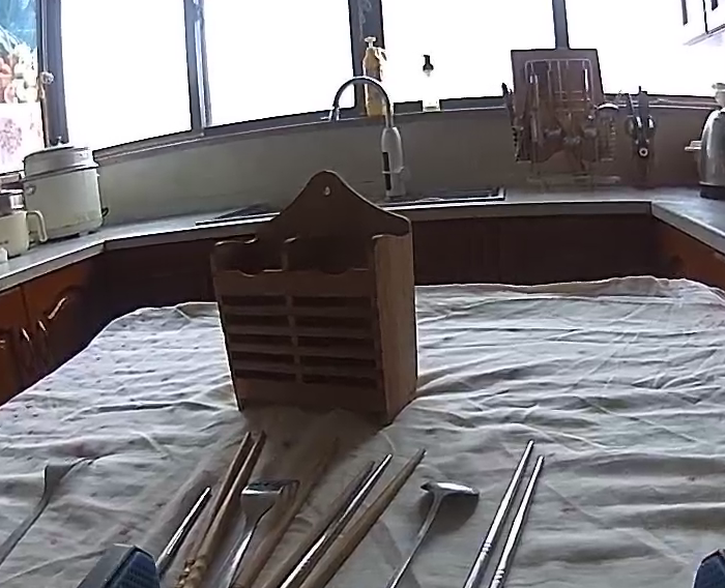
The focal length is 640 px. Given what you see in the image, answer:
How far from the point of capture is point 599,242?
4.620ft

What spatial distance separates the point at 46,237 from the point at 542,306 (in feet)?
5.298

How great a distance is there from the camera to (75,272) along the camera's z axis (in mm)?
1567

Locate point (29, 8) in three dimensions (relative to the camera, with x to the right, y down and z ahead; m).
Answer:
(-1.398, -1.212, 2.210)

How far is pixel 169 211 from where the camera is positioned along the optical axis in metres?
2.282

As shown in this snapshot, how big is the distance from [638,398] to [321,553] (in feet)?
0.915

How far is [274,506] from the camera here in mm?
365

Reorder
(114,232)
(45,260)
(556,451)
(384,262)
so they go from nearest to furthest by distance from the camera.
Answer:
(556,451)
(384,262)
(45,260)
(114,232)

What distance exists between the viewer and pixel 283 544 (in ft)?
1.078

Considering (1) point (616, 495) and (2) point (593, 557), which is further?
(1) point (616, 495)

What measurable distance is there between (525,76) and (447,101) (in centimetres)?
39.5

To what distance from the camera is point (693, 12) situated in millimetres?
1611

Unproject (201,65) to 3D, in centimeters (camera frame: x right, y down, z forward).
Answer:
(-62.6, -88.2, 229.4)

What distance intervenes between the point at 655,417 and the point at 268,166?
1.892 m

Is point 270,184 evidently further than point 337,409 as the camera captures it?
Yes

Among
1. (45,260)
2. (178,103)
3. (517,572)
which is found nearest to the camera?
(517,572)

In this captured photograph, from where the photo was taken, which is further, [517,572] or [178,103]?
[178,103]

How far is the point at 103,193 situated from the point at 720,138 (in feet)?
6.945

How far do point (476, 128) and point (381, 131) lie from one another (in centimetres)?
30.8

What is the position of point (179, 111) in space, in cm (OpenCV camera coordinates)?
(-71.7, -71.9, 235.4)

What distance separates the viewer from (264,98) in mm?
2294

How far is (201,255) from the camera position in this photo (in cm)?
163.2

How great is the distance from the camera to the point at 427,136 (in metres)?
1.993
